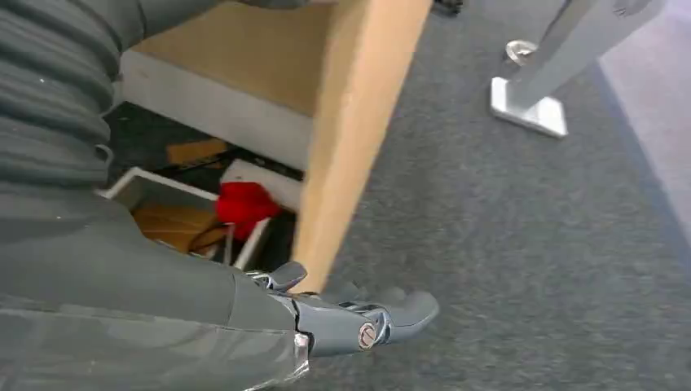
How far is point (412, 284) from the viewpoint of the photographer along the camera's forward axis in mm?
931
